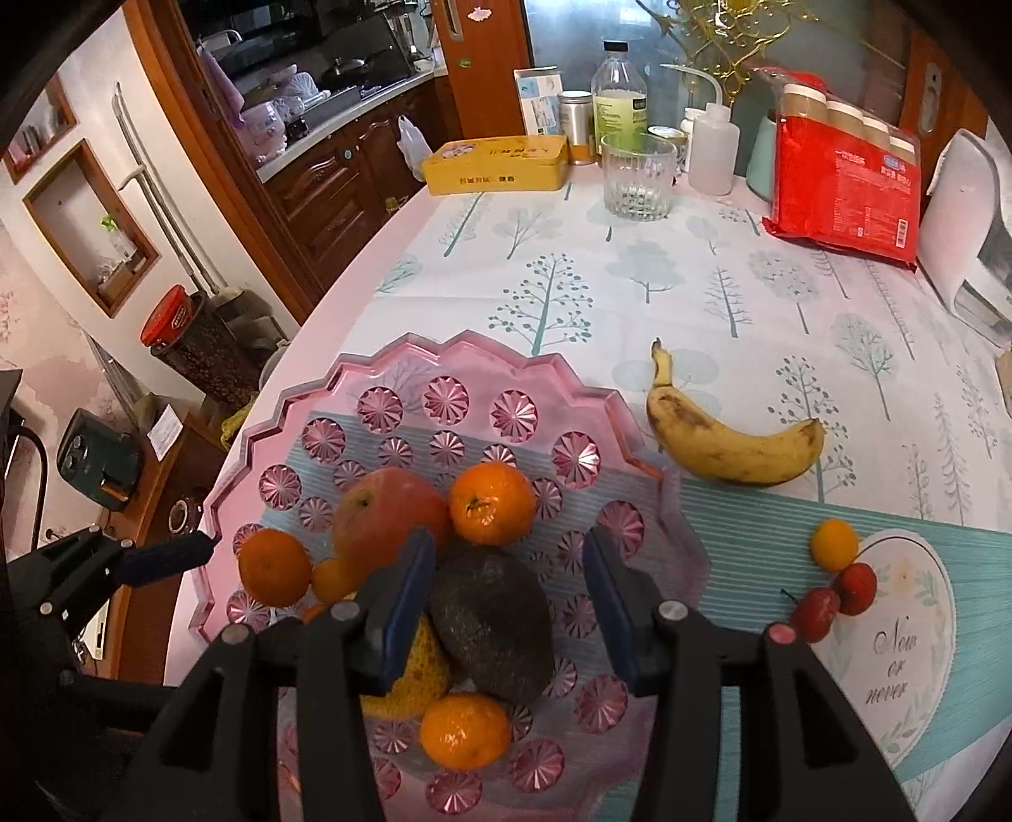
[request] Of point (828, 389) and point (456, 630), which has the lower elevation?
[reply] Point (828, 389)
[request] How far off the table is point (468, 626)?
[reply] Approximately 5.7 centimetres
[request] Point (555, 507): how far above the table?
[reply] Approximately 2.7 centimetres
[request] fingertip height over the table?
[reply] Approximately 9.8 centimetres
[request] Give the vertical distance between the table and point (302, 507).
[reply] Approximately 3.1 centimetres
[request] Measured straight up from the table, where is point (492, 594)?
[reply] Approximately 5.4 centimetres
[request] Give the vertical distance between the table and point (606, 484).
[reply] Approximately 4.8 centimetres
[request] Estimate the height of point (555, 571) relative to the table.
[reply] Approximately 1.9 centimetres
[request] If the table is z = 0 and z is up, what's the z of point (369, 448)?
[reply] Approximately 3.0 centimetres
